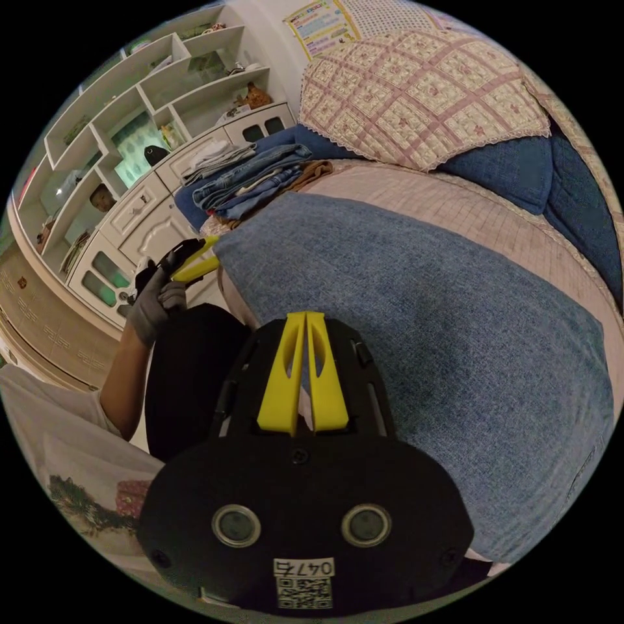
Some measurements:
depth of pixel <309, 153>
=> 67.2cm
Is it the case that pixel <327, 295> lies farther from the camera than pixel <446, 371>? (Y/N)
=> Y
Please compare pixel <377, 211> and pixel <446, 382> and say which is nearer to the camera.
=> pixel <446, 382>
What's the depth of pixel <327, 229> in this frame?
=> 46.5cm
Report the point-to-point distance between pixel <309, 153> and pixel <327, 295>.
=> 80.5cm
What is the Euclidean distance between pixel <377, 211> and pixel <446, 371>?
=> 43.6cm
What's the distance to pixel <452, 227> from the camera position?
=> 34.6cm
